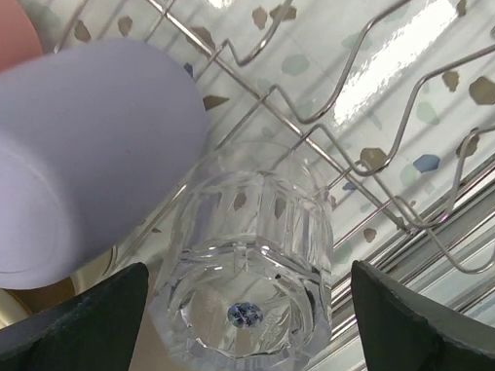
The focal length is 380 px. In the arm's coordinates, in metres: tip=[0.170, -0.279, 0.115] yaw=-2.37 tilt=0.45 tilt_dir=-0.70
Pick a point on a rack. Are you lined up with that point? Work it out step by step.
Rack: pixel (415, 225)
Spot straight below the gripper: (250, 267)
Offset right in the picture ~ 0.099 m
Offset up in the picture ~ -0.027 m, ignoring height (the point only appears above the landing spot because of the viewpoint)
Picture right, in the arm's axes = (cos(yaw), sin(yaw)) = (cos(-2.37), sin(-2.37)) = (-0.717, -0.697)
Picture up, in the arm's axes = (-sin(yaw), cos(yaw)) = (0.697, -0.717)
Move = offset right * picture right + offset up * picture up = 0.099 * (-0.717, -0.697) + (-0.027) * (0.697, -0.717) = (-0.090, -0.050) m
Target = tip + move = (0.170, -0.279) + (-0.090, -0.050) = (0.080, -0.329) m
Length of the move = sqrt((-0.090)**2 + (-0.050)**2) = 0.103 m
Lined up (within 0.02 m)? 0.103 >= 0.02, so no
